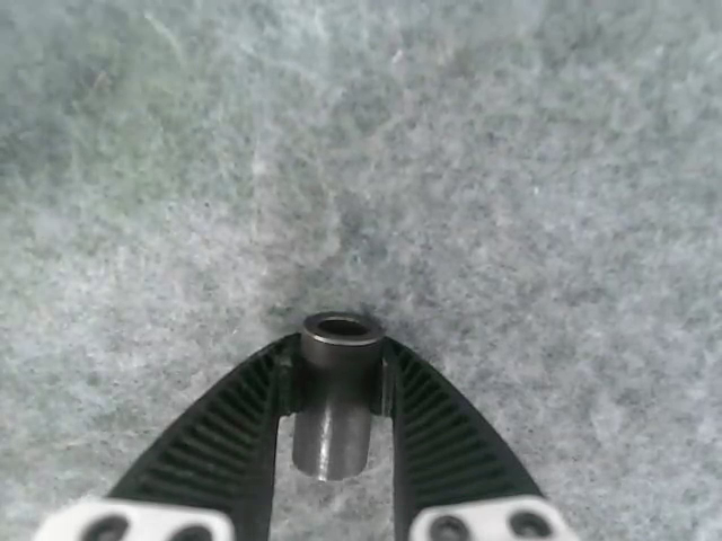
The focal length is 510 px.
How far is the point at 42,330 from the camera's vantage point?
0.12m

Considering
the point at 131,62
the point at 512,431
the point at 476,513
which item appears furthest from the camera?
the point at 512,431

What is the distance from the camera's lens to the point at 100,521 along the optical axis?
0.233 ft

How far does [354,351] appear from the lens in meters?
0.11

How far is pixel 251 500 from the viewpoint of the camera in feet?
0.27

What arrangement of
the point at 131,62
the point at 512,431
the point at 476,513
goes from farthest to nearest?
1. the point at 512,431
2. the point at 131,62
3. the point at 476,513

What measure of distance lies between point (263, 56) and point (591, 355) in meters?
0.10

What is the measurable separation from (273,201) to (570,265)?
69 millimetres

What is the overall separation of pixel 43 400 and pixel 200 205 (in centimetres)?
6.8

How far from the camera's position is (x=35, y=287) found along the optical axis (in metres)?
0.12

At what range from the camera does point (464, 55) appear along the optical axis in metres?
0.10

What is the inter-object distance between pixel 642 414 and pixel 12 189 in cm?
15.9

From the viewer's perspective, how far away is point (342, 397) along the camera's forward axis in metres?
0.11

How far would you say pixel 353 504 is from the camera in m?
0.14

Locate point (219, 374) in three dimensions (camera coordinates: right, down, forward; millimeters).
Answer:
(-38, 26, 127)

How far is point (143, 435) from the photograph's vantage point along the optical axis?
13.2 centimetres

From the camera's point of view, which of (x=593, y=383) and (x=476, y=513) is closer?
(x=476, y=513)

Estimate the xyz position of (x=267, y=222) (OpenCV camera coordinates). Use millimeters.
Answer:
(-24, -11, 115)

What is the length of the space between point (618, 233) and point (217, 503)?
98 millimetres

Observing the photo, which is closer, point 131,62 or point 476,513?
point 476,513

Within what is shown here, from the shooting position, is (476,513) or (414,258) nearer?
(476,513)

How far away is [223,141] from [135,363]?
60mm

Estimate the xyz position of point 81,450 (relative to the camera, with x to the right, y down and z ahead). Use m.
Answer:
(-0.076, 0.047, 0.134)
